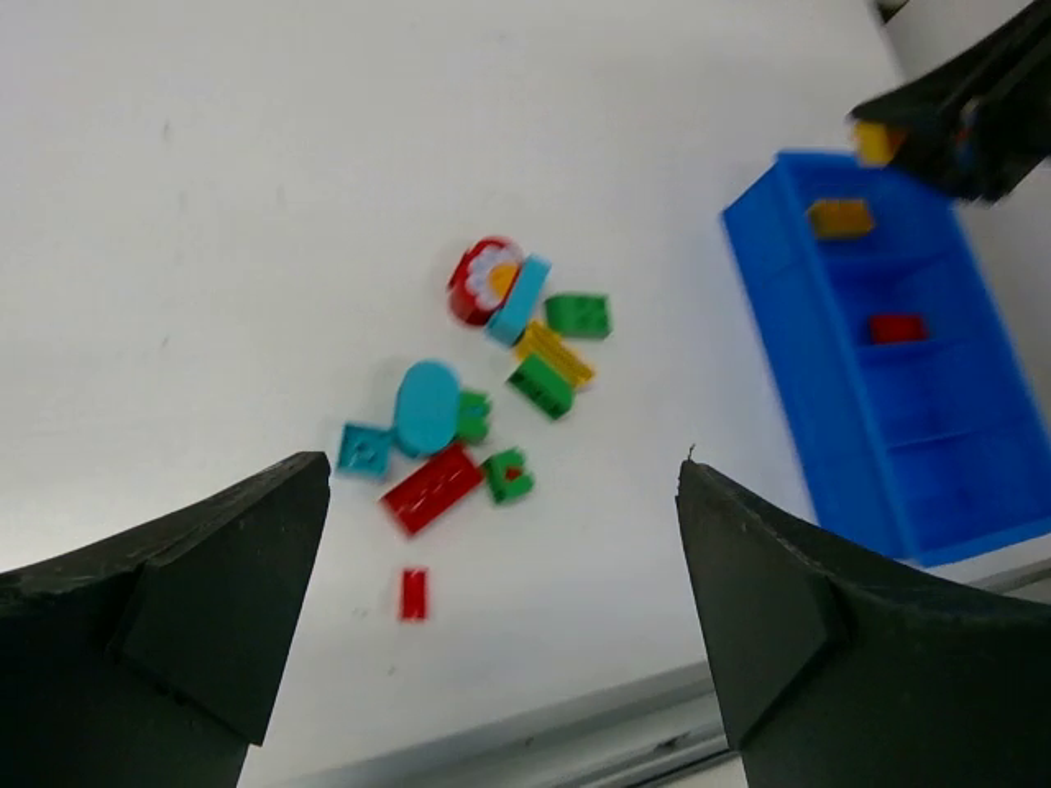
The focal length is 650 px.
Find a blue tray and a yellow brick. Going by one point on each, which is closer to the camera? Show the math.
Blue tray: pixel (922, 442), depth ≈ 54.3 cm
Yellow brick: pixel (537, 340), depth ≈ 46.5 cm
Comparison: 46.5 < 54.3
Closer to the camera: yellow brick
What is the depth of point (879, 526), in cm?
47.8
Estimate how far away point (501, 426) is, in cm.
46.8
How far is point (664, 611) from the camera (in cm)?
46.7
